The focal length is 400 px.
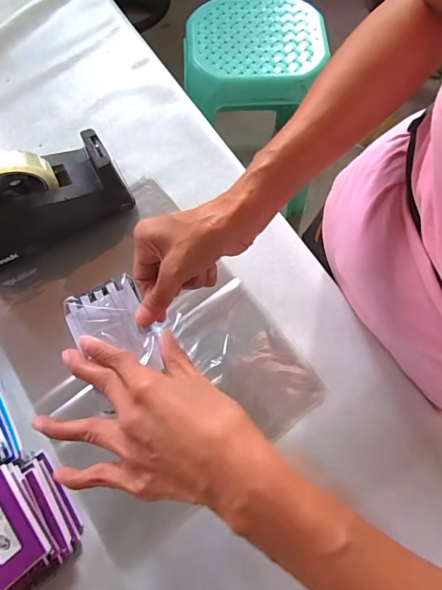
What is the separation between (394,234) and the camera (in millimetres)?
331

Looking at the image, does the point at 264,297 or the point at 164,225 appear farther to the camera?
the point at 264,297

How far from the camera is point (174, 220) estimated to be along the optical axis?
11.58 inches

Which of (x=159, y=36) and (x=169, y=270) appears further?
(x=159, y=36)

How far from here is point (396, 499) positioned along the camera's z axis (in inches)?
16.20

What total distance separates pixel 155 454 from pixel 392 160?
0.310 meters

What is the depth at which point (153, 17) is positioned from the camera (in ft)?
5.613

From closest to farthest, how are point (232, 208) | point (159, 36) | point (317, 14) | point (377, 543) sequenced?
point (377, 543) → point (232, 208) → point (317, 14) → point (159, 36)

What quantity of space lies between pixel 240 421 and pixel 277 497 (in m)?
0.043

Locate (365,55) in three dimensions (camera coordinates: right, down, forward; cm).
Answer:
(10.6, -17.6, 27.2)

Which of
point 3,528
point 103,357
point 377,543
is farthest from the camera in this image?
point 3,528

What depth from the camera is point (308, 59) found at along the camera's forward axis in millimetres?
853

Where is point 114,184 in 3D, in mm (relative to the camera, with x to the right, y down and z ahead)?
(-122, -129, 444)

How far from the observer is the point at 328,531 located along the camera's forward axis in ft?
0.712

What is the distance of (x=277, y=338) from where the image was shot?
462 mm

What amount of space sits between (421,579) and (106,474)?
18.8cm

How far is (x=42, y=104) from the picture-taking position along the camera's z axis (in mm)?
536

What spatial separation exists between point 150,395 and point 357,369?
271 mm

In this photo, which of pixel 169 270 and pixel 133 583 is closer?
pixel 169 270

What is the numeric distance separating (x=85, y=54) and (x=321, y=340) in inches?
21.47

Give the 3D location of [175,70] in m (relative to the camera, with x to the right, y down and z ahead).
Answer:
(-0.223, -1.106, 1.826)

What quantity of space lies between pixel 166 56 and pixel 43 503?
6.326ft

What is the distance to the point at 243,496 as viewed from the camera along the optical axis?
0.753 ft
